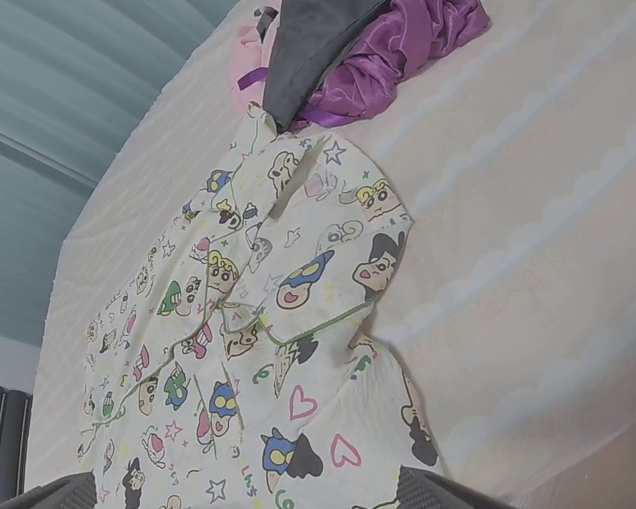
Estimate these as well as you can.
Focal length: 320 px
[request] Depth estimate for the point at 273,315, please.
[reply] 0.231 m or so.
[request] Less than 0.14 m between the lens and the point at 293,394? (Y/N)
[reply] N
